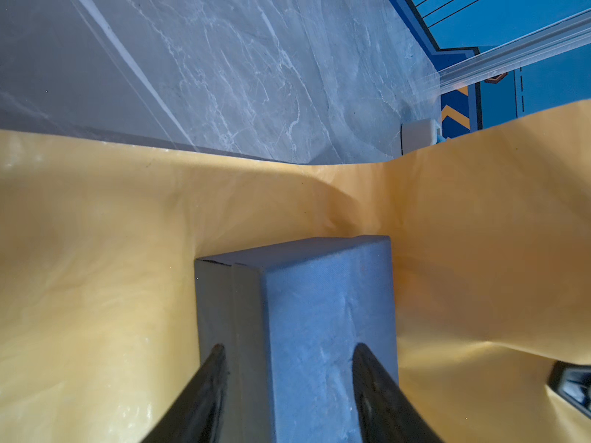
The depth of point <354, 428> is 157 mm.
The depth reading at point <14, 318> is 105 mm.
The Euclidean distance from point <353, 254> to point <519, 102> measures 701 mm.
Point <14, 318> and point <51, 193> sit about 52 mm from each other.
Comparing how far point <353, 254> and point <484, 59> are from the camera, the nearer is point <353, 254>.
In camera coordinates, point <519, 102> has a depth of 583 mm.
